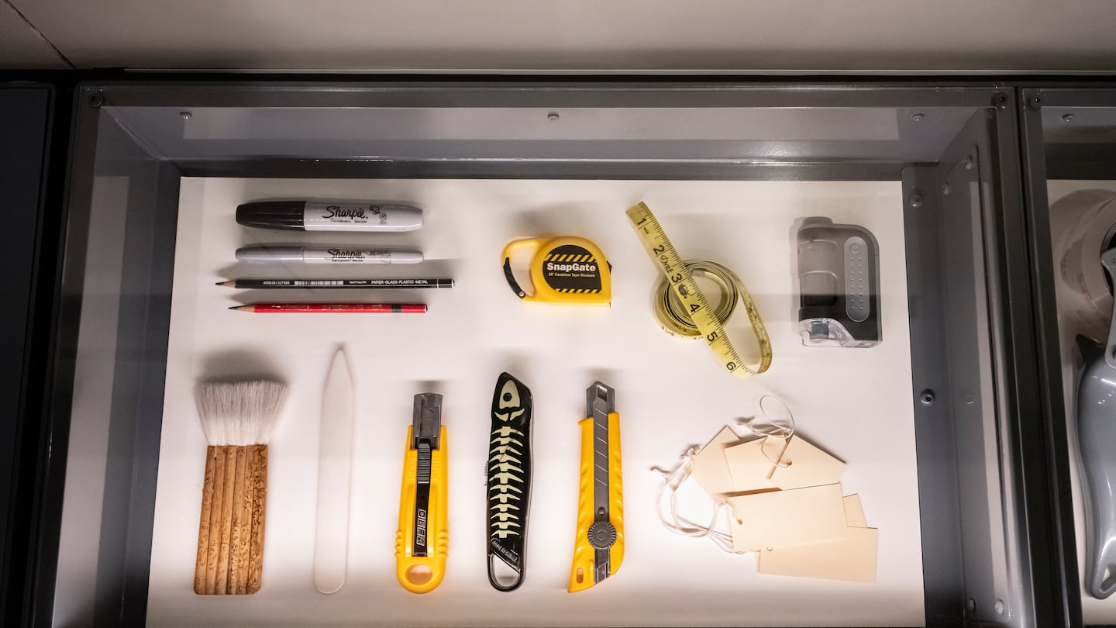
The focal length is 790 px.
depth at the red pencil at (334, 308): 58.2 centimeters
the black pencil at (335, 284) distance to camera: 58.8 centimeters
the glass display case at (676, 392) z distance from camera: 57.8 centimeters
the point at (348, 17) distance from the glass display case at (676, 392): 33.6 centimeters
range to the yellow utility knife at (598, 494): 55.9 centimeters
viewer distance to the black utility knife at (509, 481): 55.7 centimeters
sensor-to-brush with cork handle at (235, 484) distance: 56.2 centimeters
